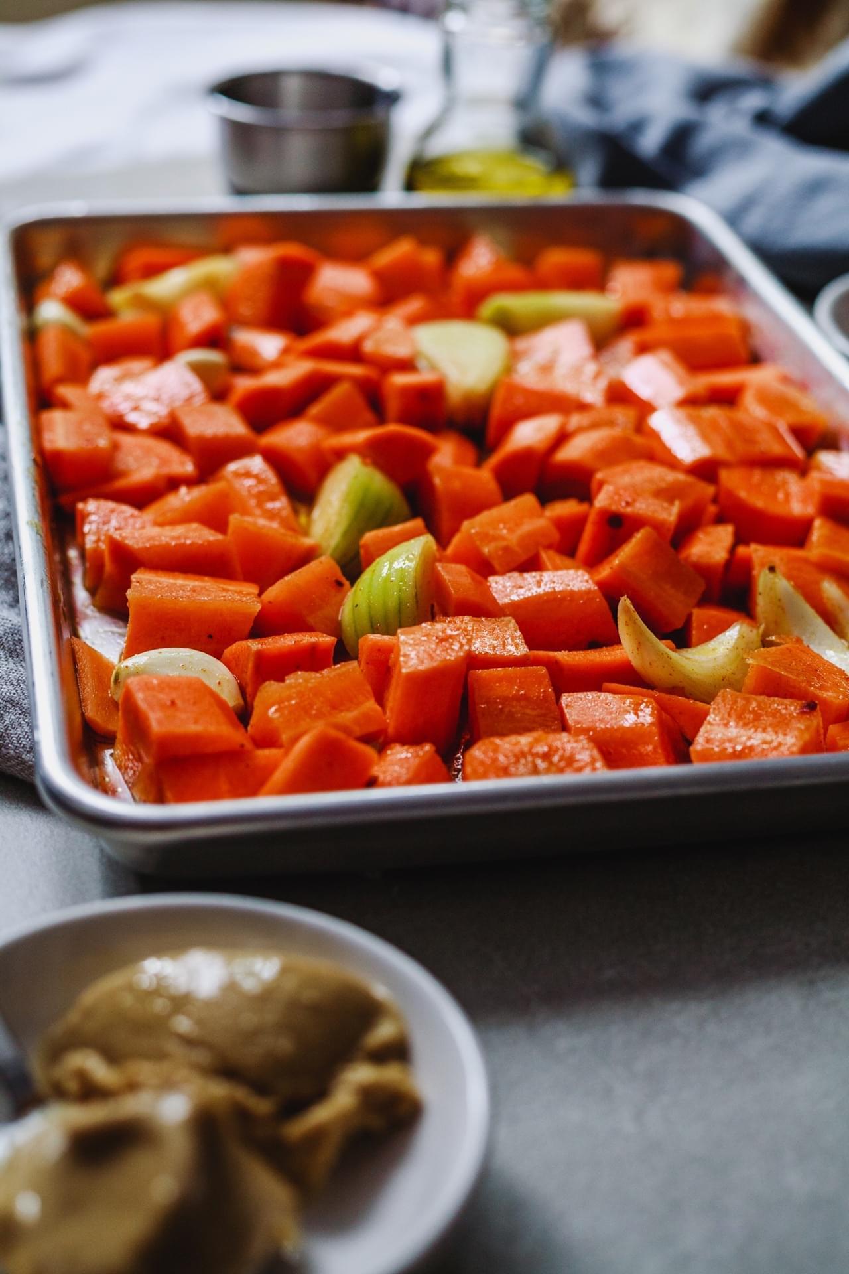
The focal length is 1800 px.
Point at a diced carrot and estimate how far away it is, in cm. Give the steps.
Pixel: (719, 440)
Opposite edges: (645, 430), (803, 451)
Size in the image = sqrt((803 - 645)^2 + (451 - 430)^2) = 159 px
Physical size: about 4.5 cm
Distance from the camera = focal length * physical size / size in the image = 1800 * 4.5 / 159 = 50.9 cm
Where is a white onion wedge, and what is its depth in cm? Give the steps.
Pixel: (688, 663)
Opposite edges: (623, 645), (746, 669)
Size in the image = sqrt((746 - 623)^2 + (669 - 645)^2) = 125 px
Physical size: about 3.1 cm
Distance from the camera = focal length * physical size / size in the image = 1800 * 3.1 / 125 = 44.6 cm
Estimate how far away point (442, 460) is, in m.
0.507
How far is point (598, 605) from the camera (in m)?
0.455
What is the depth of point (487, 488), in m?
0.500
